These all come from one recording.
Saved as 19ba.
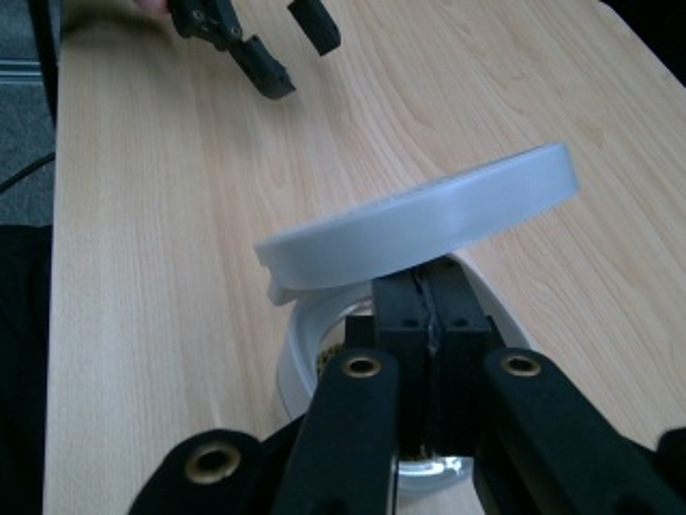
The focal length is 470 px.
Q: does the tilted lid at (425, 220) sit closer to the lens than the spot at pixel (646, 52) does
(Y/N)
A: Y
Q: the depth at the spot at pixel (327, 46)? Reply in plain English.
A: The depth is 12.9 inches.
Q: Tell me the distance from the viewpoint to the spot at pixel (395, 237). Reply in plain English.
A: It's 3.2 inches away.
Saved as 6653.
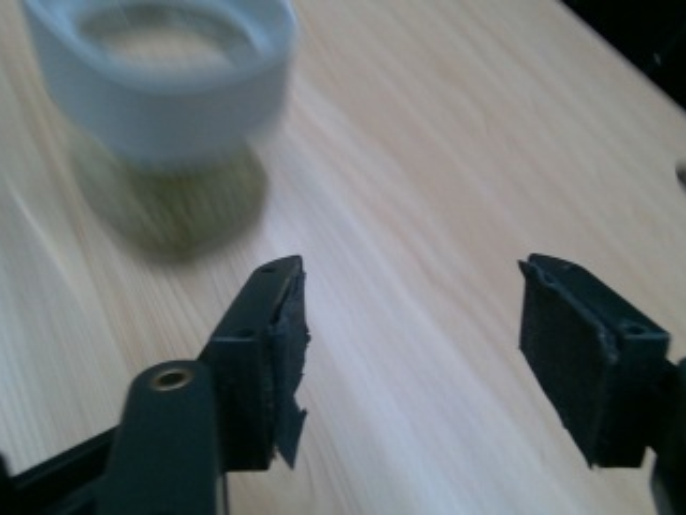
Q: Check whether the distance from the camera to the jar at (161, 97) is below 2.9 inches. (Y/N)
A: N
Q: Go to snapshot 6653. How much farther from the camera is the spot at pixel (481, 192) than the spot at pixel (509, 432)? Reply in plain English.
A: My estimate is 3.6 inches.
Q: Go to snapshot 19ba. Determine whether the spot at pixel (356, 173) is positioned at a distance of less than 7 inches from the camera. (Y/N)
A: N
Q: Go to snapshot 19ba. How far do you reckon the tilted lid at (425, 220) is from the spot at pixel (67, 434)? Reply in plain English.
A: That's roughly 8.0 inches.
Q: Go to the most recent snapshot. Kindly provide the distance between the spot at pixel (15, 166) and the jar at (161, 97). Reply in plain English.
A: Around 5.0 inches.
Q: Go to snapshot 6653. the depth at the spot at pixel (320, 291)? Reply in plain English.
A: The depth is 8.9 inches.
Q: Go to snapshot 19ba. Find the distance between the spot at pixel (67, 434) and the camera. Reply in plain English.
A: The camera is 8.2 inches from the spot at pixel (67, 434).
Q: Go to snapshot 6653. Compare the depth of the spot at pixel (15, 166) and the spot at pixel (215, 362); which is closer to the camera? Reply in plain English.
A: The spot at pixel (215, 362) is nearer.
